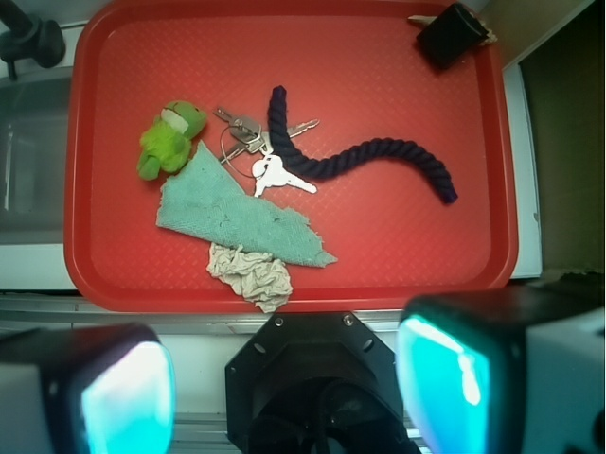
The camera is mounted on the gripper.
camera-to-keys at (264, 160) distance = 27.9 centimeters
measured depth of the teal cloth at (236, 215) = 26.8 centimeters
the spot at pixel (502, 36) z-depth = 28.6 centimeters
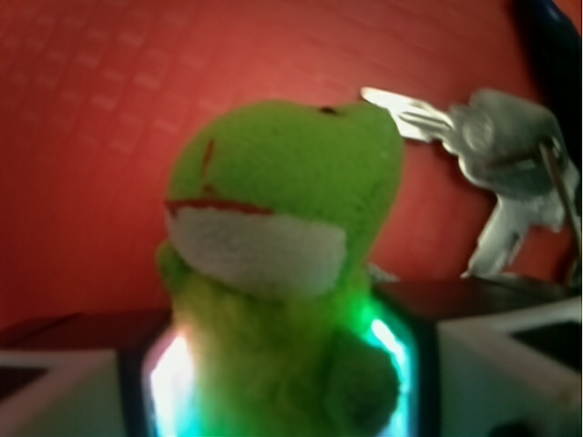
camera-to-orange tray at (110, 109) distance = 6.5 centimeters
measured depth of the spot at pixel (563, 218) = 6.8 centimeters
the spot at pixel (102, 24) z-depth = 6.4 centimeters
